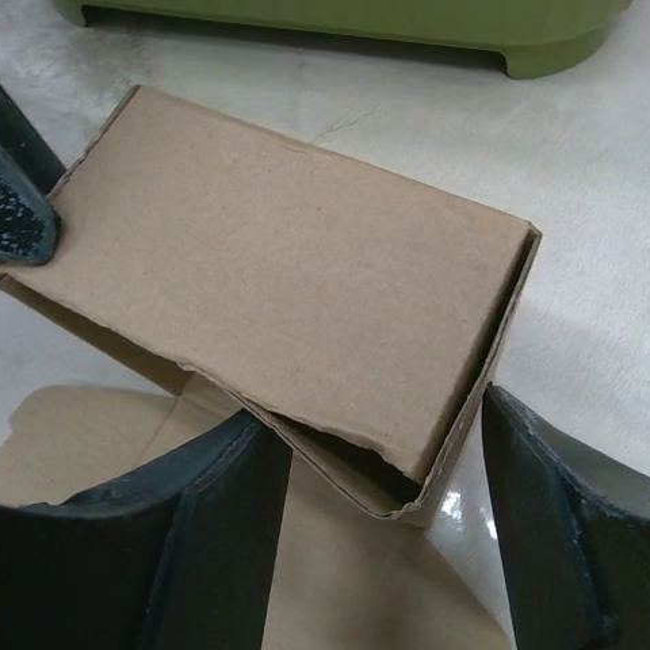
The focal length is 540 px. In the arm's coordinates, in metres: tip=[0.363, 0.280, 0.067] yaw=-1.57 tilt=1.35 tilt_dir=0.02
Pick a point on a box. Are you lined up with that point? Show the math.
Box: at (336, 291)
Going straight down, the gripper lands at: (386, 397)
Error right in the picture ≈ -0.006 m
Error up in the picture ≈ 0.005 m
Picture right, in the arm's axes = (cos(yaw), sin(yaw)) = (cos(-1.57), sin(-1.57)) = (0.001, -1.000)
Picture up, in the arm's axes = (-sin(yaw), cos(yaw)) = (1.000, 0.001)
Move = error right * picture right + error up * picture up = -0.006 * (0.001, -1.000) + 0.005 * (1.000, 0.001) = (0.005, 0.006) m
New position = tip + move = (0.363, 0.280) + (0.005, 0.006) = (0.368, 0.286) m
Length of the move = sqrt(0.005^2 + 0.006^2) = 0.008 m
Lined up (within 0.02 m)? 0.008 < 0.02, so yes
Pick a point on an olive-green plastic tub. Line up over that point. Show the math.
Olive-green plastic tub: at (545, 37)
Going straight down, the gripper lands at: (386, 397)
Error right in the picture ≈ 0.069 m
Error up in the picture ≈ 0.172 m
Picture right, in the arm's axes = (cos(yaw), sin(yaw)) = (cos(-1.57), sin(-1.57)) = (0.001, -1.000)
Picture up, in the arm's axes = (-sin(yaw), cos(yaw)) = (1.000, 0.001)
Move = error right * picture right + error up * picture up = 0.069 * (0.001, -1.000) + 0.172 * (1.000, 0.001) = (0.172, -0.069) m
New position = tip + move = (0.363, 0.280) + (0.172, -0.069) = (0.535, 0.211) m
Length of the move = sqrt(0.172^2 + (-0.069)^2) = 0.185 m
Lined up to begin with (within 0.02 m)? 0.185 >= 0.02, so no
